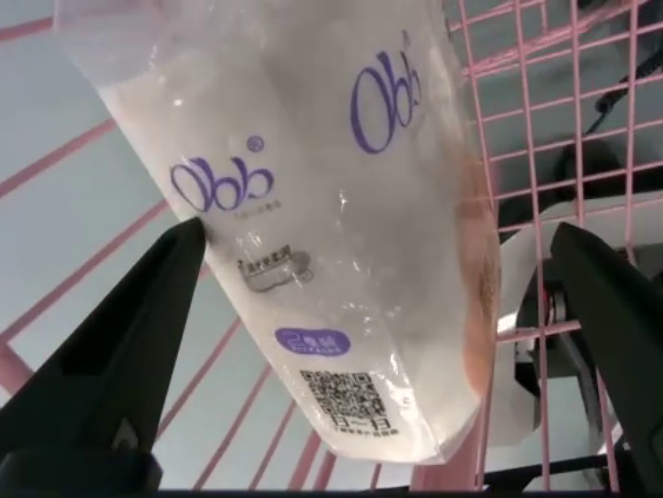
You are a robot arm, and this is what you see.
How far from the camera would you say the point at (318, 296) is? [inches] Round it. 5 inches
The point at (453, 244) nearer to the lens than the point at (136, 428)? no
How far back from the lens is the point at (604, 305)? [inches] Round it. 4 inches
Is the point at (207, 133) more distant from the camera than 8.5 inches? no
depth from camera for the point at (243, 165)
[inches] Round it. 4 inches
Please report the distance between the lens and the point at (299, 90). [inches] Round it. 4 inches
